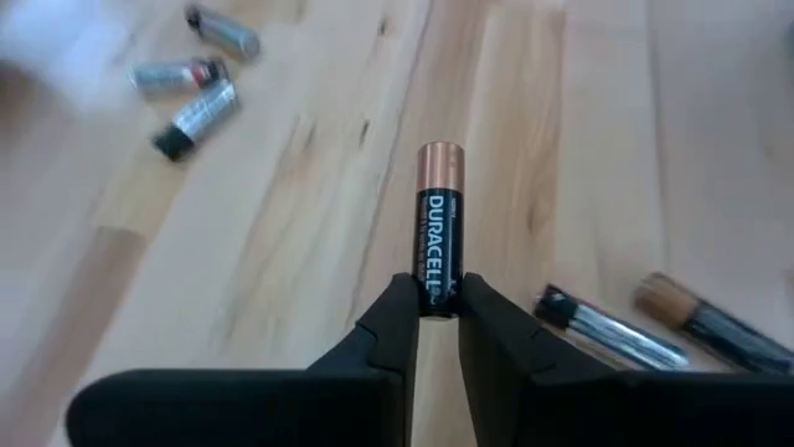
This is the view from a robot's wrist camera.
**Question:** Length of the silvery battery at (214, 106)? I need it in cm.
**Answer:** I'd put the silvery battery at (214, 106) at 4.9 cm.

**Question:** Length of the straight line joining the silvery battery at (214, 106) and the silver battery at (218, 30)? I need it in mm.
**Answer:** They're about 59 mm apart.

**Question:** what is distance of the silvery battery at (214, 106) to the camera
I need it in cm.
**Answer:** About 20.6 cm from the camera.

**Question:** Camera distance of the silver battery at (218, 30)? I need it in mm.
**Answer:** Around 231 mm.

